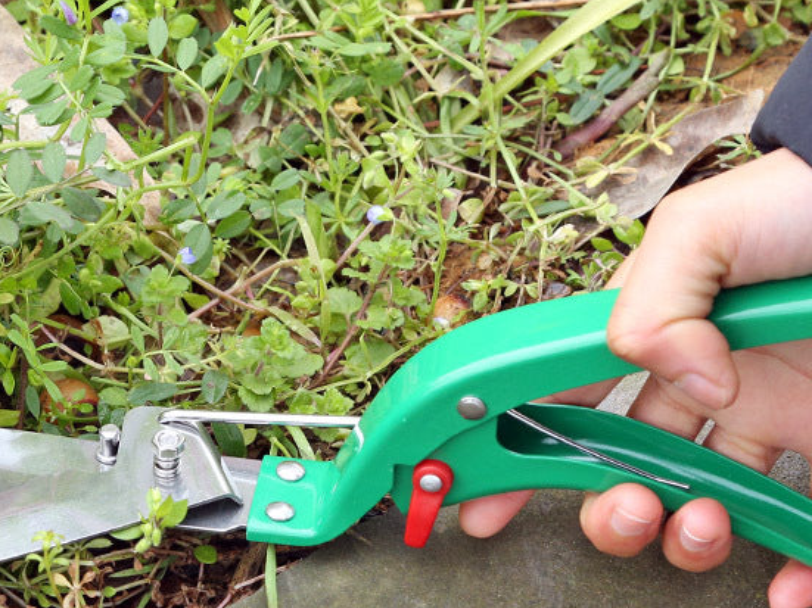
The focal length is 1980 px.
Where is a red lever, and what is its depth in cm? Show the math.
Pixel: (426, 499)
Opposite edges: (413, 545), (438, 461)
Size in the image = √((438 − 413)² + (545 − 461)²) = 88 px
Actual size ≈ 2.5 cm
Distance = focal length × actual size ÷ size in the image = 1980 × 2.5 ÷ 88 = 56.2 cm
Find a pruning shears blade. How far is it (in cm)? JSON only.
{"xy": [12, 518], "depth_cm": 59.6}
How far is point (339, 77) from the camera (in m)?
0.71
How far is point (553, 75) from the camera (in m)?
0.72
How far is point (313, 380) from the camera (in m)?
0.65
